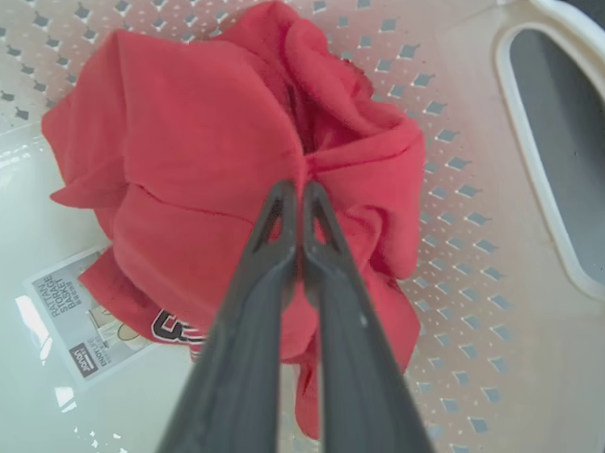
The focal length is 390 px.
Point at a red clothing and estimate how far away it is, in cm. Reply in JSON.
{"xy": [200, 120], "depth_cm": 11.9}
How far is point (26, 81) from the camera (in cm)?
14.5
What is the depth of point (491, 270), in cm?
16.8
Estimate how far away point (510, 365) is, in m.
0.162
